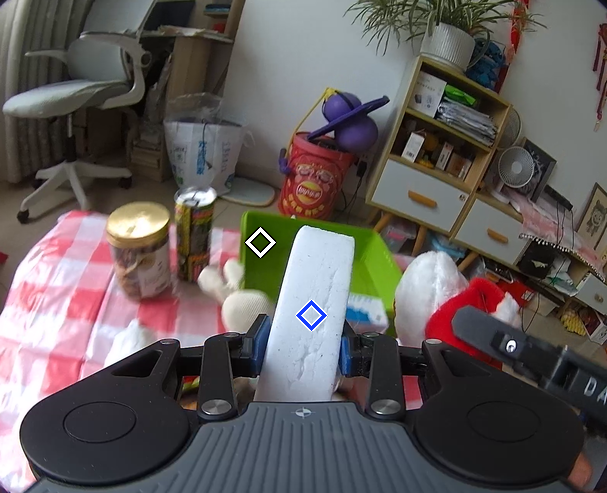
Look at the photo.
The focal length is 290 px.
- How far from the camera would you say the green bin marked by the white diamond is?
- 19.3 in
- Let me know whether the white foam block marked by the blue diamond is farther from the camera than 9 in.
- no
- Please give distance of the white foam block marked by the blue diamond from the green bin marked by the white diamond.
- 15.2 in
